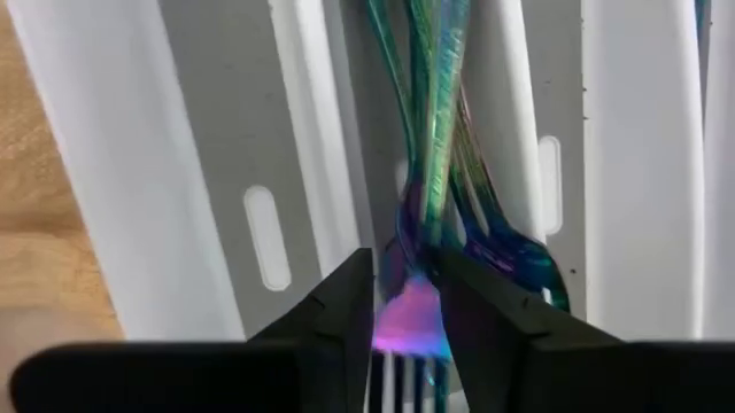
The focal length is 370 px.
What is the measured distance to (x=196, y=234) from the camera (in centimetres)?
14.4

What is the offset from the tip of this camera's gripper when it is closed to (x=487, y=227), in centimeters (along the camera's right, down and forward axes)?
(3.0, -1.1, 1.5)

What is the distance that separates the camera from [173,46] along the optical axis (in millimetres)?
137

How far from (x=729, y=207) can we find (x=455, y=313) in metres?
0.180

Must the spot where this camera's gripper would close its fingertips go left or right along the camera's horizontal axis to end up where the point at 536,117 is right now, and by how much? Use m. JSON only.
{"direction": "right", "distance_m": 0.064}

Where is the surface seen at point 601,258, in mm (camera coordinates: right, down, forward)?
(114, 26, 180)

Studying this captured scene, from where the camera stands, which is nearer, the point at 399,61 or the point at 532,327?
the point at 532,327

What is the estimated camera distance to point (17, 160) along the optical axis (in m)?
0.125

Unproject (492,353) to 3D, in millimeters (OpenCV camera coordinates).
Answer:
(24, 28, 70)

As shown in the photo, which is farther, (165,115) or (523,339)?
(165,115)

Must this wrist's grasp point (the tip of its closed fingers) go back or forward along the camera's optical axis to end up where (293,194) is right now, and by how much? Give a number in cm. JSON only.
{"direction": "forward", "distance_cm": 4.6}

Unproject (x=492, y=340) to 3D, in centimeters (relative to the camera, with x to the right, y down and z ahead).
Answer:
(2.4, 2.5, 7.0)

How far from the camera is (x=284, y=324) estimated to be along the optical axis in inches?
2.45

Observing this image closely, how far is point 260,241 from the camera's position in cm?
15.9

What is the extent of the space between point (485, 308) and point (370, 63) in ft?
0.343

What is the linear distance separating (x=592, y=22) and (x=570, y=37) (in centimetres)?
1.0

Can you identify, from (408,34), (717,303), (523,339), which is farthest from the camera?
(717,303)

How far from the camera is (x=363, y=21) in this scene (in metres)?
0.137

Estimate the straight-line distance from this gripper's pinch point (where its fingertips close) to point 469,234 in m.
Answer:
0.030

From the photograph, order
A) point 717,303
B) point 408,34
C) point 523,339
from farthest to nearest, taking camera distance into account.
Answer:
point 717,303 > point 408,34 > point 523,339

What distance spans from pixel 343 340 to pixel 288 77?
4.33 inches

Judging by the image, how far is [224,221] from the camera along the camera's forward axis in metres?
0.155

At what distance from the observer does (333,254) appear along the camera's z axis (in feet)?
0.508

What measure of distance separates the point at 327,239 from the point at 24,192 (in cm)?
10.8

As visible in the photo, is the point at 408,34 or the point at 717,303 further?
the point at 717,303

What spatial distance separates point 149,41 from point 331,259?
10.4cm

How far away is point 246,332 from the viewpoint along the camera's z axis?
0.539 ft
